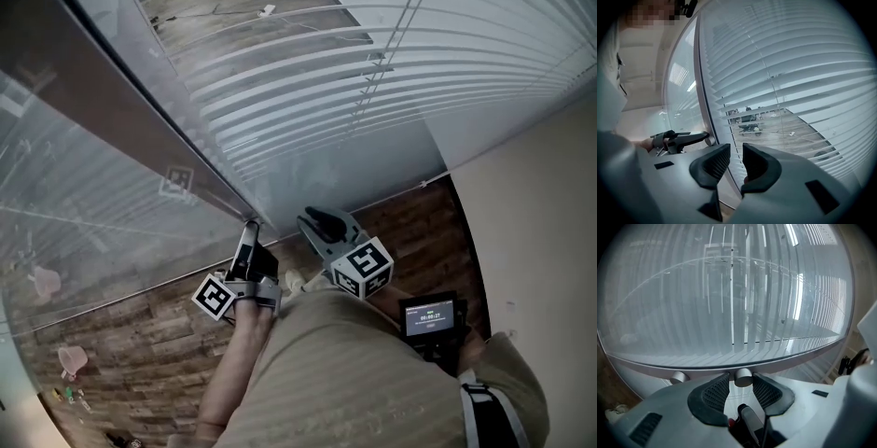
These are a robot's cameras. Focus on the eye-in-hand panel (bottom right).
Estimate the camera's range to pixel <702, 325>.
4.6 inches
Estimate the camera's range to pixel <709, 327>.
4.7 inches
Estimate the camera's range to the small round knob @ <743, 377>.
3.5 inches
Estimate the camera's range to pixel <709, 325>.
4.7 inches
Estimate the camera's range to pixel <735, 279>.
4.2 inches
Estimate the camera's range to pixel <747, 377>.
3.5 inches
